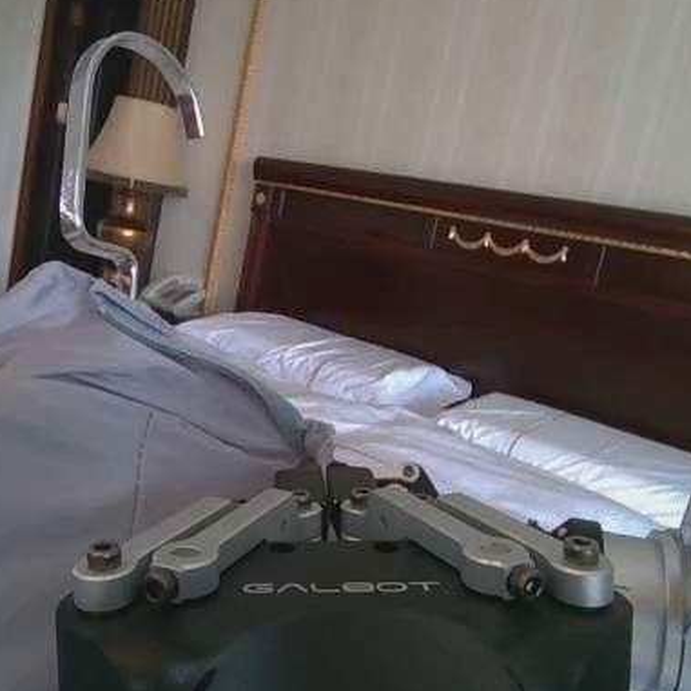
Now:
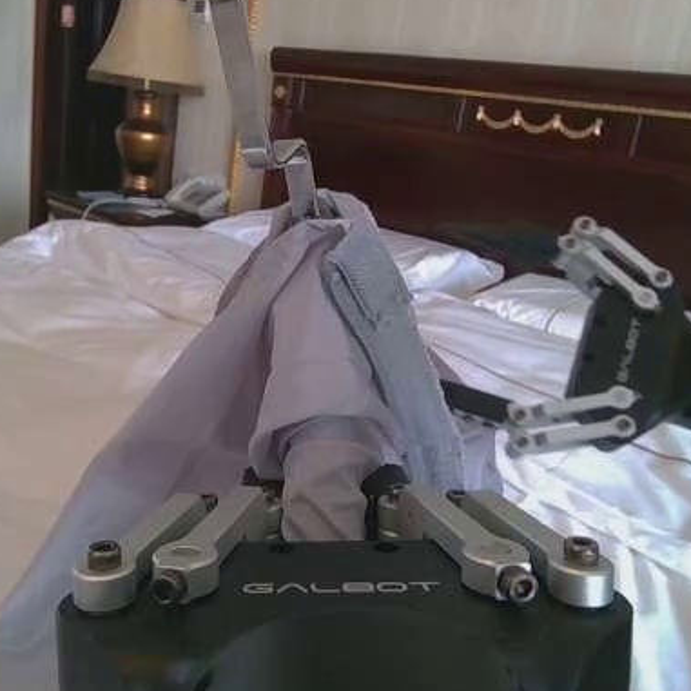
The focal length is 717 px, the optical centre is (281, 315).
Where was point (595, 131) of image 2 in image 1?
[562, 257]
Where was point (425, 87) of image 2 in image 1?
[399, 205]
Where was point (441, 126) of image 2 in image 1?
[414, 242]
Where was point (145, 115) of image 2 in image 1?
[128, 212]
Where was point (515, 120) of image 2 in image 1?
[485, 242]
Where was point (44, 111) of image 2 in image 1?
[30, 201]
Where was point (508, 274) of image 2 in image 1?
[475, 392]
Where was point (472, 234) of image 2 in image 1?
[443, 350]
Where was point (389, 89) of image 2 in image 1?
[365, 204]
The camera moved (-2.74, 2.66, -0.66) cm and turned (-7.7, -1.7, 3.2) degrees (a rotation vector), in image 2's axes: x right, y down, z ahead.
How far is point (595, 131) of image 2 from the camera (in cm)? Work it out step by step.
In image 1: (562, 257)
Lens distortion: small
Corrected for the turn = (562, 257) rotated by (7.7, 1.7, -3.2) degrees = (587, 140)
Parallax in y = 140 − 131 = 9 px, too small to triangulate
Depth by eye ≈ 181.2 cm
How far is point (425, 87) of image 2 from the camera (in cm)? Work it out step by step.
In image 1: (399, 205)
Lens distortion: small
Corrected for the turn = (399, 205) rotated by (7.7, 1.7, -3.2) degrees = (416, 95)
Parallax in x = 416 − 425 = -9 px, too small to triangulate
Depth by eye ≈ 211.4 cm
